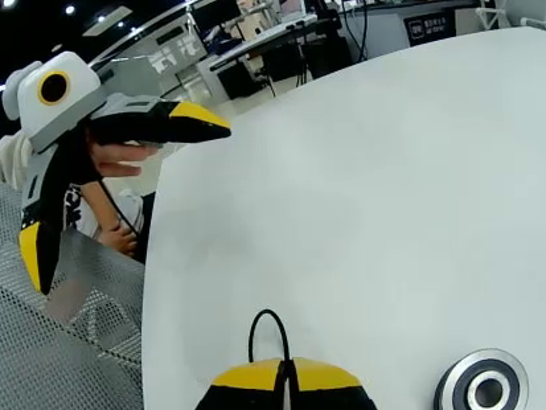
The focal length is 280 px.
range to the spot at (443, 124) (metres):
0.236
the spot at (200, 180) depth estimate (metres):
0.347
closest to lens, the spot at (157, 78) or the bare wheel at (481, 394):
bare wheel at (481, 394)
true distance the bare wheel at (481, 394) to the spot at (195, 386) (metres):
0.154
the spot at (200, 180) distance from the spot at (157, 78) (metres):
5.715
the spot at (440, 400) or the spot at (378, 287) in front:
spot at (440, 400)
